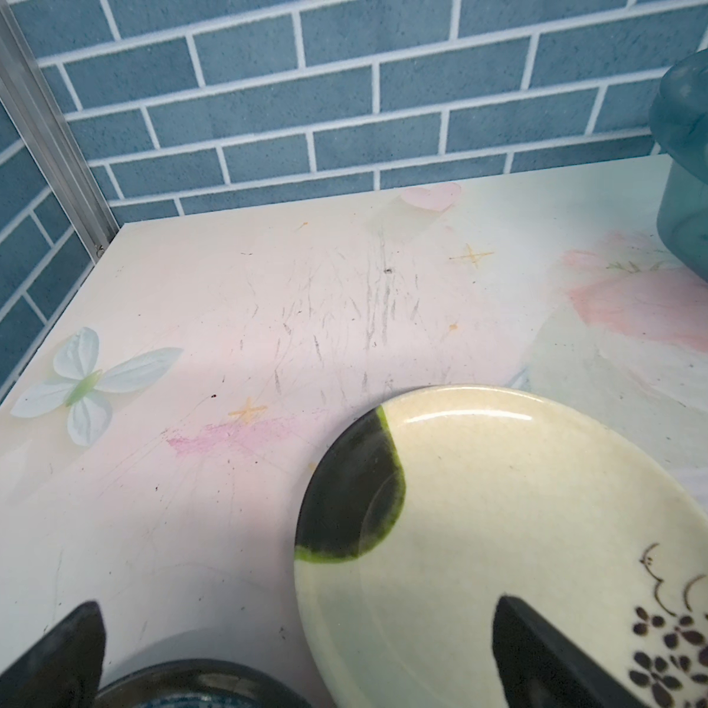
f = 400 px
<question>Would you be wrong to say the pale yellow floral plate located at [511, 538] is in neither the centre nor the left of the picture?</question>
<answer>no</answer>
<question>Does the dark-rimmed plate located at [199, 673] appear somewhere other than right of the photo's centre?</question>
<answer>yes</answer>
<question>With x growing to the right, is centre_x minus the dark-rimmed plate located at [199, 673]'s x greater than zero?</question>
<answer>yes</answer>
